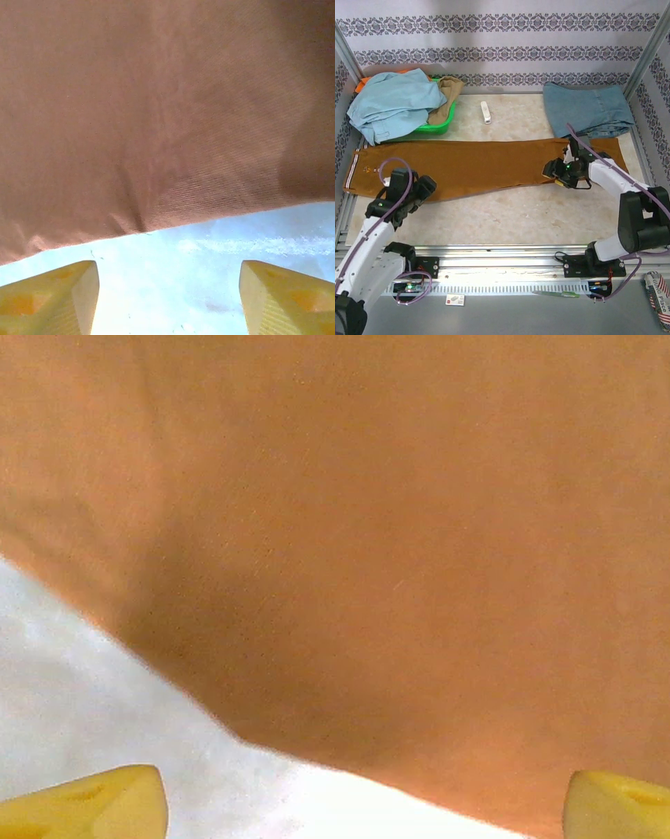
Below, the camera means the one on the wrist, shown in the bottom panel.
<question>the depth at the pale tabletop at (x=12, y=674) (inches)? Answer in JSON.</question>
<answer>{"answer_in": 5.8}</answer>
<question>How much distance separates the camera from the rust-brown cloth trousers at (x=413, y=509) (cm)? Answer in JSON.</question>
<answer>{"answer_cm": 19.7}</answer>
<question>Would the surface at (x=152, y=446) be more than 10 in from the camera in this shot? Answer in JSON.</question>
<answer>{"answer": false}</answer>
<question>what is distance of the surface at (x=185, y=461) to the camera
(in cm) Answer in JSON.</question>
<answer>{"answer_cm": 16.4}</answer>
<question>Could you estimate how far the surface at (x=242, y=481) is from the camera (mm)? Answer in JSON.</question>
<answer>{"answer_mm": 171}</answer>
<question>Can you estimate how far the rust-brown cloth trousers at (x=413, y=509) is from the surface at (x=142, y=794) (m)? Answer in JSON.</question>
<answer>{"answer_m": 0.138}</answer>
